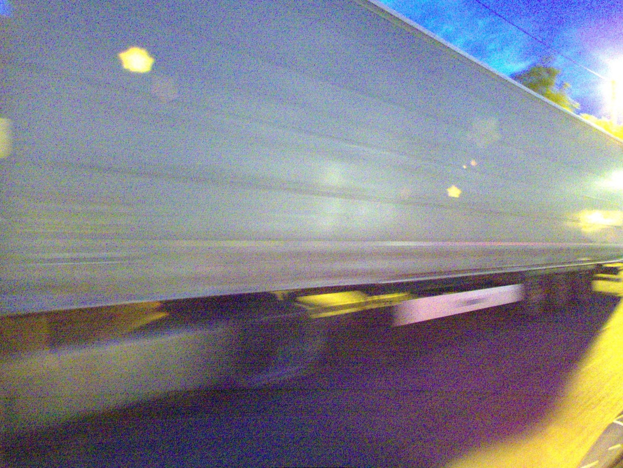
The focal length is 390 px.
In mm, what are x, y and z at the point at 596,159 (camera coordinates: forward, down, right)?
(8859, -1655, 6585)

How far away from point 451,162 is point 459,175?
242 mm

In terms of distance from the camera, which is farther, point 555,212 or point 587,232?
point 587,232

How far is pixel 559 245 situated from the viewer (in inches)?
291

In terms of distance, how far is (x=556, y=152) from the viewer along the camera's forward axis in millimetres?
7358

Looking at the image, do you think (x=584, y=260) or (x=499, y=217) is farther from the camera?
(x=584, y=260)

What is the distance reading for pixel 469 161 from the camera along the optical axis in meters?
5.46

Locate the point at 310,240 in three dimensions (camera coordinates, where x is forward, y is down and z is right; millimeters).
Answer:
(3682, 55, -11)

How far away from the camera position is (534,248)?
686 centimetres

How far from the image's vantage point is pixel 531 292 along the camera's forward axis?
22.6 ft

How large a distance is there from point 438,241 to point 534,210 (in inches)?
114

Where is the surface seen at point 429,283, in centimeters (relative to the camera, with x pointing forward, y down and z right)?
(575, 71, 176)

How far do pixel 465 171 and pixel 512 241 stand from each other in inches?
65.8

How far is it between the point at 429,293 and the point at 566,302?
2716 millimetres

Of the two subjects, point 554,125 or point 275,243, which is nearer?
point 275,243

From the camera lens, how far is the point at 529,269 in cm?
676

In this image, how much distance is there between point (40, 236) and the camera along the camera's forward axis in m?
2.41

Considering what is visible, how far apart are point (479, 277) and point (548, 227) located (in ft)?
5.79

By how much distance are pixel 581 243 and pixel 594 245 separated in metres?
0.68

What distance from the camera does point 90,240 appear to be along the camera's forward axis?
2.54 m

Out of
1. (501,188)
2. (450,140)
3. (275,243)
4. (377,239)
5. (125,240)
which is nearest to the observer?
(125,240)

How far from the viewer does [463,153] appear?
5330 mm

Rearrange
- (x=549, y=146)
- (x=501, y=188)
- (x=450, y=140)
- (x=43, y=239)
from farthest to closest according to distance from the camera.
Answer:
(x=549, y=146) > (x=501, y=188) > (x=450, y=140) > (x=43, y=239)
